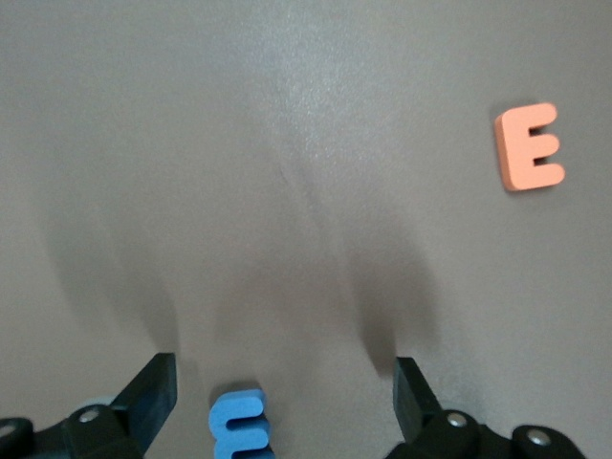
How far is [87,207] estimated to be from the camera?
161 millimetres

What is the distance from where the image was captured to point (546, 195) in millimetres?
150

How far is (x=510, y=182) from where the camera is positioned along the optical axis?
144 millimetres

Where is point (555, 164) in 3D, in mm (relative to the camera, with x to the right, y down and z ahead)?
(95, -27, 142)

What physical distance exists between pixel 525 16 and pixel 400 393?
0.156 m

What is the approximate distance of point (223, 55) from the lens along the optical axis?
0.155m

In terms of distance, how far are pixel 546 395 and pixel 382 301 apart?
7.9 centimetres

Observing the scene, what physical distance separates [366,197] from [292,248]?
3.8cm

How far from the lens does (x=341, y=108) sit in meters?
0.153

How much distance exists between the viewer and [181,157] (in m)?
0.158

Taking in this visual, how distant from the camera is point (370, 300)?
156 mm

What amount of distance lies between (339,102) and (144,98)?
83 millimetres

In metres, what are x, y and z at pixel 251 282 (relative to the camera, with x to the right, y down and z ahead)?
(-0.025, 0.021, 0.158)

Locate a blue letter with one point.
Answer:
(237, 427)

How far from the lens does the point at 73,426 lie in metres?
0.101
